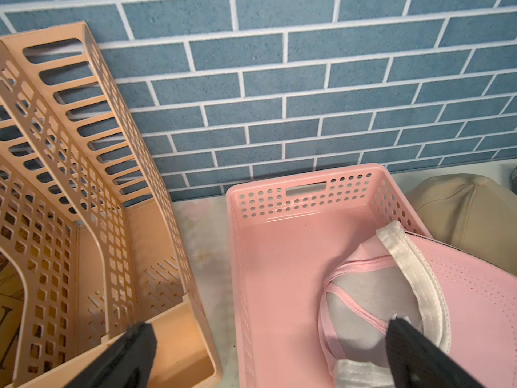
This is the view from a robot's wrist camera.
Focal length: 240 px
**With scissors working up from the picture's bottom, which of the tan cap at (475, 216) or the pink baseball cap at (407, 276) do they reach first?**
The pink baseball cap.

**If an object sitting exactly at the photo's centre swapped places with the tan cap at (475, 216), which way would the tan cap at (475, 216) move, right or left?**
Left.

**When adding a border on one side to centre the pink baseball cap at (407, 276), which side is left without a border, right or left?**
Left.

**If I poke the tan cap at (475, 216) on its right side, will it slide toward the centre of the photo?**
Yes.

